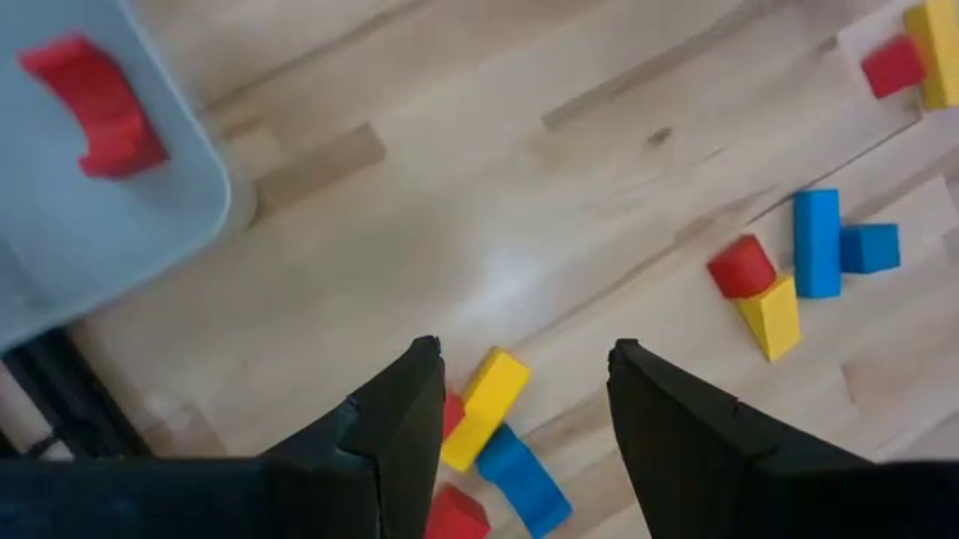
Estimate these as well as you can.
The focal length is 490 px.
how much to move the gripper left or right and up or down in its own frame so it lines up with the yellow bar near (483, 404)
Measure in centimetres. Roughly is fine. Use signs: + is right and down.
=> -1, 12
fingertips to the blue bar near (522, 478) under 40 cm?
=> Yes.
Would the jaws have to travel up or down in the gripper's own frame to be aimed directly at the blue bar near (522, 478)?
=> down
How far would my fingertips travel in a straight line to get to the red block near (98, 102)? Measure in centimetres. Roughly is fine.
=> 27
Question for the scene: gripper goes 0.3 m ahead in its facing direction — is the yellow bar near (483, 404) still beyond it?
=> No.
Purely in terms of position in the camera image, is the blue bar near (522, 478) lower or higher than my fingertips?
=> Lower.
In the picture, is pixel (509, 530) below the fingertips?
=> Yes.
